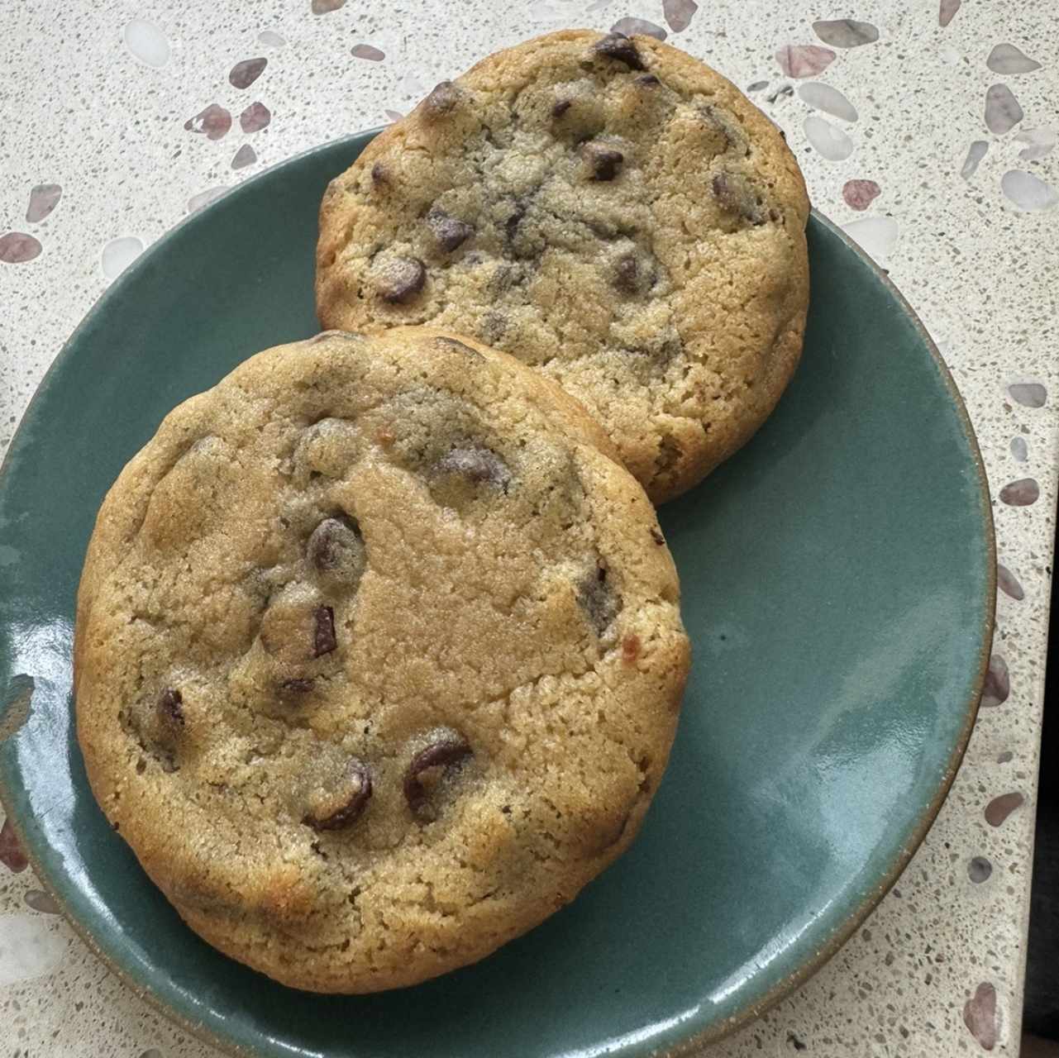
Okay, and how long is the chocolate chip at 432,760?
1.3 centimetres
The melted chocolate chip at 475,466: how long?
1.1 centimetres
